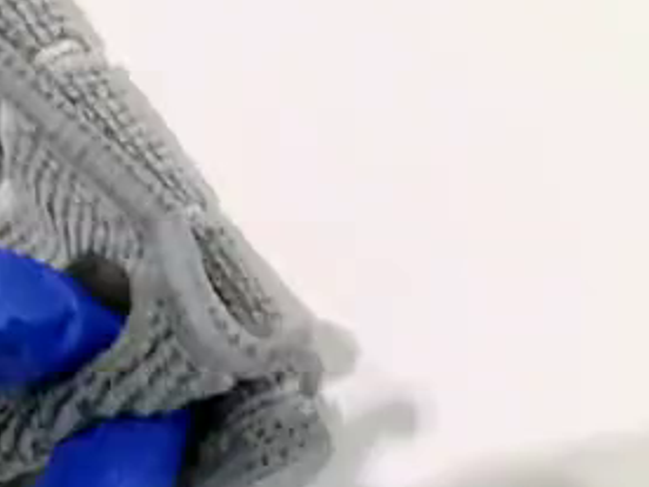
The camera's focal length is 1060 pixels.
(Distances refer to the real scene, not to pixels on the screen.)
distance from the point at column 579, row 156 to the point at column 151, row 412 is roughly 6.2 centimeters
The point at column 151, row 412 is at a depth of 13.3 centimeters.
The camera depth at the point at column 579, row 156 is 13.3 centimeters.
Comparing the point at column 276, row 217 with the point at column 617, row 8, the nearer to the camera is the point at column 617, row 8.
